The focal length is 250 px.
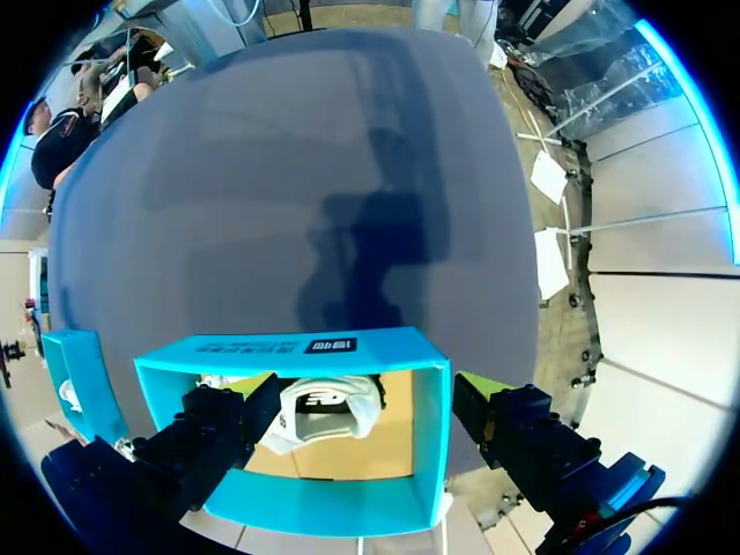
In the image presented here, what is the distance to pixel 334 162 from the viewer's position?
0.331 m

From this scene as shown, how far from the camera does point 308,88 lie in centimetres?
32.4

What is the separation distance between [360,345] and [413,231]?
0.175 m

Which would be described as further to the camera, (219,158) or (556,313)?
(556,313)

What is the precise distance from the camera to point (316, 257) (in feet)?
1.095

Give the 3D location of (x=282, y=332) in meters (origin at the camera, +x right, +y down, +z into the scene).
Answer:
(-0.124, 0.072, 0.335)

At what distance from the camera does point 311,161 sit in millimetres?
329

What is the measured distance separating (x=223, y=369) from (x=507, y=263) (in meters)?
0.407

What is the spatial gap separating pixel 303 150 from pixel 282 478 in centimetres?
57.6

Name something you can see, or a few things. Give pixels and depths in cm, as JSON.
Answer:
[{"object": "shoe", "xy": [330, 411], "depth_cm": 28.9}]

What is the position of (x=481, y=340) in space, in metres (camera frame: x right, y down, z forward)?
(0.178, 0.090, 0.347)

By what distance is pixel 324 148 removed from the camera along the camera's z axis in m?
0.329

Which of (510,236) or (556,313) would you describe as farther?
(556,313)

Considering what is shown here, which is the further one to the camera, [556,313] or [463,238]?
[556,313]

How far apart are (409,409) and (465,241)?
0.273 meters

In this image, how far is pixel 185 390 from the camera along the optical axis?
27.9cm

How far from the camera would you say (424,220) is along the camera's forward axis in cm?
33.8

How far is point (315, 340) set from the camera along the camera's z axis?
11.58 inches
